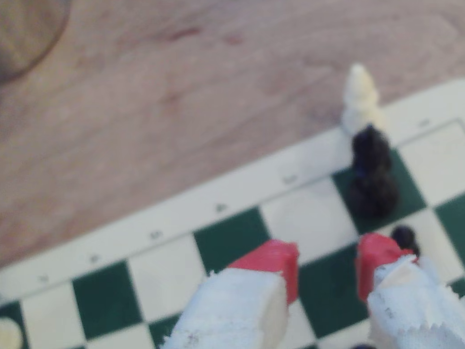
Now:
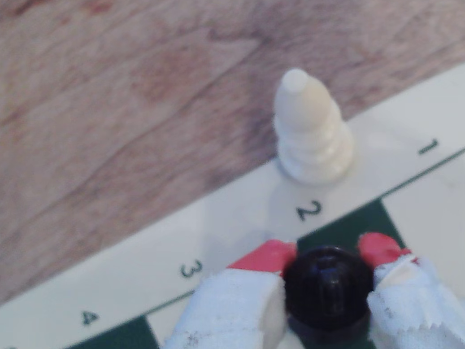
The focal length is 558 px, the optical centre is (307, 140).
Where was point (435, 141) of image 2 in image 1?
[427, 121]
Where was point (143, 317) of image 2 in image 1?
[258, 207]
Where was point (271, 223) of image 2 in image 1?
[337, 156]
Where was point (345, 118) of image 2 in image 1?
[379, 108]
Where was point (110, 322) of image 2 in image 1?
[236, 210]
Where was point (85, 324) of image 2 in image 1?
[218, 211]
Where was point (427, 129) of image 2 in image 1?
[423, 115]
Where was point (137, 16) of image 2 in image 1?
[260, 49]
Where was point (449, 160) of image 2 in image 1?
[434, 131]
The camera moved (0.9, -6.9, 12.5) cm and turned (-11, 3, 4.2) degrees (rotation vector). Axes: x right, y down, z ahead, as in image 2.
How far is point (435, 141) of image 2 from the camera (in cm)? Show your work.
Match in image 1: (427, 121)
Lens distortion: small
Without the rotation = (427, 121) rotated by (11, -3, -4.2) degrees = (394, 5)
Parallax in y = 5 - 141 = -136 px
Pixels from centre = 5 - 140 = -135 px
Depth = (focal length * move down - pixels from centre * move ahead) / parallax = (558 * (-6.9) - (-135) * 12.5) / (-136) = (-3850.2 - (-1687.5)) / (-136) = -2162.7 / (-136) = 15.9 cm
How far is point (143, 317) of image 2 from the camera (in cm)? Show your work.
Match in image 1: (258, 207)
Lens distortion: too large to triangulate
Depth by eye ~ 14.7 cm
